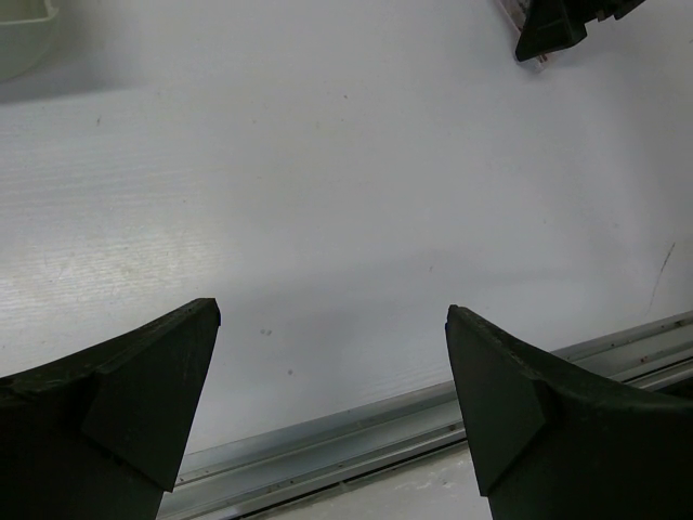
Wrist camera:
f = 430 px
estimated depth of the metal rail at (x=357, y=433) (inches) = 15
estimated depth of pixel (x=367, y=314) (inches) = 15
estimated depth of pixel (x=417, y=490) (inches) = 15
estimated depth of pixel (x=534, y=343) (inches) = 17
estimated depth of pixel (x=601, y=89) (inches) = 19
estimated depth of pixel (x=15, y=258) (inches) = 12
